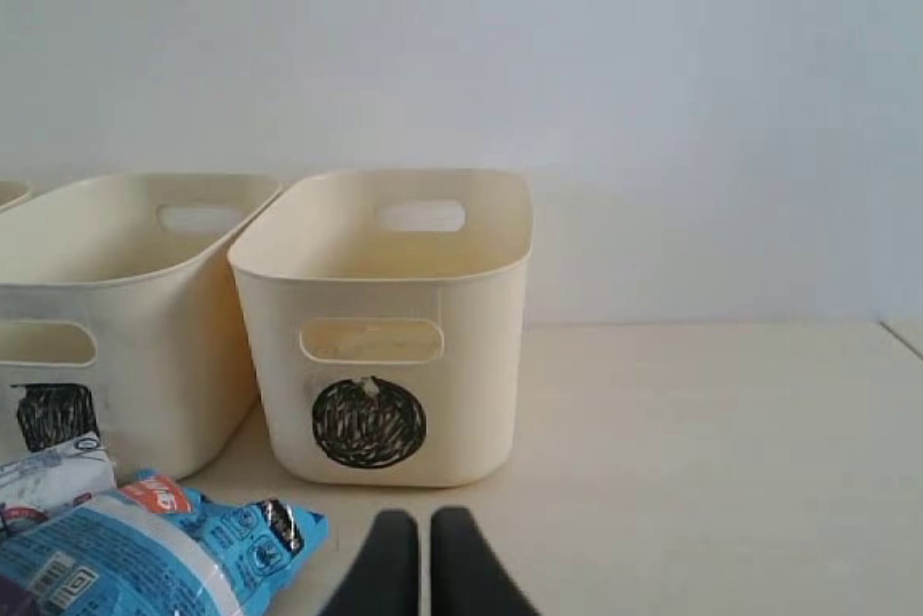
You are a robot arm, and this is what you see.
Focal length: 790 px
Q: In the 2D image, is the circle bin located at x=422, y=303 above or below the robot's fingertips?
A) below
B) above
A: B
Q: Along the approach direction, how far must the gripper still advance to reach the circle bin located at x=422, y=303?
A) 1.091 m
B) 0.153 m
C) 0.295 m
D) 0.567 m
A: C
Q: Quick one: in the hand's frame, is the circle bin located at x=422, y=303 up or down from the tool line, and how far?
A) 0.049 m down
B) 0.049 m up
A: A
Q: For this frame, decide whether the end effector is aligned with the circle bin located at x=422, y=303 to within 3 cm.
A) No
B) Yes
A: A
